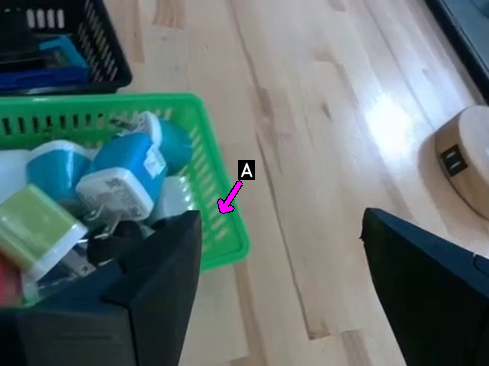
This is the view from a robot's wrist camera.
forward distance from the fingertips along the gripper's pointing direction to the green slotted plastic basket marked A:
0.102 m
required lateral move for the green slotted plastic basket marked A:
left
